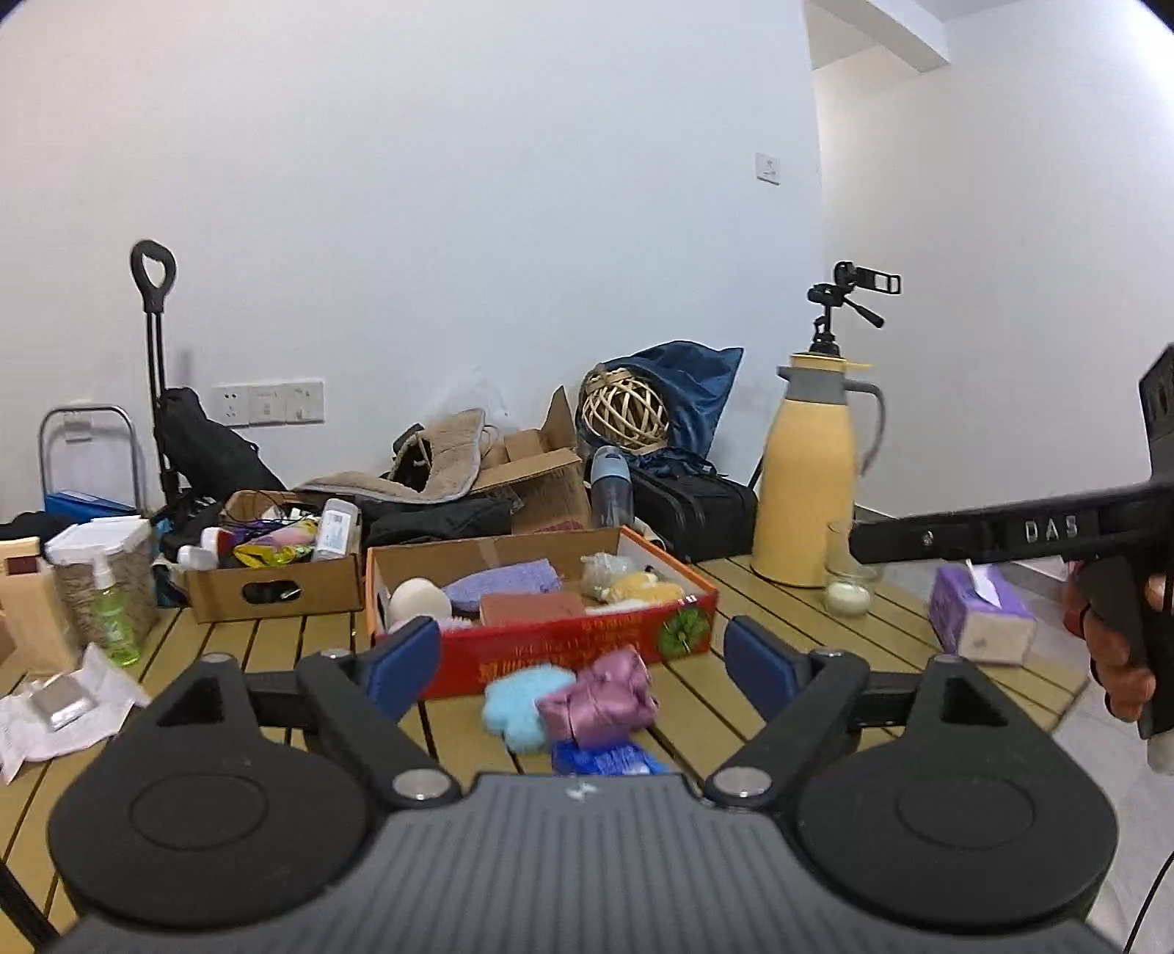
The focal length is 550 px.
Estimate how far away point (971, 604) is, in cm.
46.0
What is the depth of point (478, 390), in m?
1.138
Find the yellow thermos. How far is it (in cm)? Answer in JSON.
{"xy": [807, 470], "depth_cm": 65.8}
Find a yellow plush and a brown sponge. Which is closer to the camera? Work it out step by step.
Yellow plush: at (638, 587), depth: about 56.3 cm
Brown sponge: at (531, 607), depth: about 49.8 cm
Compare the depths: 49.8 < 56.3
Closer to the camera: brown sponge
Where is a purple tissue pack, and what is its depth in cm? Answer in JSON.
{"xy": [980, 613], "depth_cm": 45.2}
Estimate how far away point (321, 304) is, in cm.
101.5
